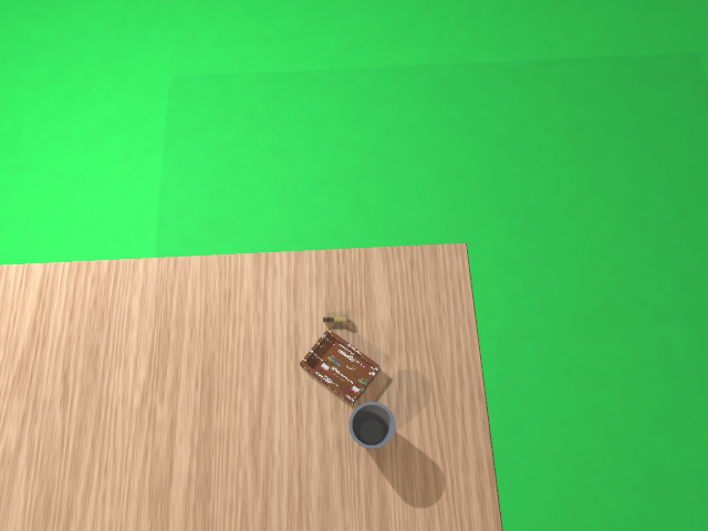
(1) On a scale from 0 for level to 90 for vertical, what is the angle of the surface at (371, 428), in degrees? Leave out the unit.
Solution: 0
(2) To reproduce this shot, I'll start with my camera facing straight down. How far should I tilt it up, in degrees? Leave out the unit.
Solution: 24
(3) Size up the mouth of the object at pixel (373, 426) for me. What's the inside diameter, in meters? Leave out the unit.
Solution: 0.049
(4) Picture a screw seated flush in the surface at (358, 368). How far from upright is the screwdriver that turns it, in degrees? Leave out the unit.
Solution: 0
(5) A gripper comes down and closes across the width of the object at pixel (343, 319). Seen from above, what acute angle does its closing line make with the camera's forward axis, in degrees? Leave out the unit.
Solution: 0
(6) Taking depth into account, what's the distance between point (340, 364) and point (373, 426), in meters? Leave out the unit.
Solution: 0.092
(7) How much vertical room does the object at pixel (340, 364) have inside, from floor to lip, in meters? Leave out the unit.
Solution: 0.008
